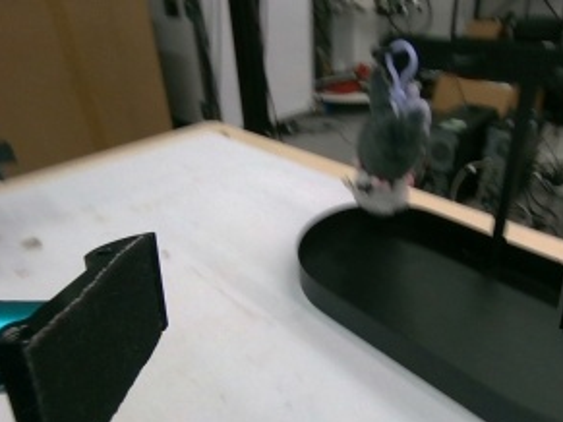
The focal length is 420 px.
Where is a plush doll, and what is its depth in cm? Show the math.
Position in the image: (393, 140)
Opposite edges: (375, 213), (412, 49)
Span in the image = sqrt((412 - 375)**2 + (213 - 49)**2) = 168 px
Actual span ~ 14.8 cm
Depth = focal length * actual span / span in the image = 420 * 14.8 / 168 = 37.0 cm
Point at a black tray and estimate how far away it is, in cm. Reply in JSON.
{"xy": [461, 320], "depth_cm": 33.1}
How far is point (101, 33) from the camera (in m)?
1.778
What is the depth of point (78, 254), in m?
0.431
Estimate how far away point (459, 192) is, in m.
1.739
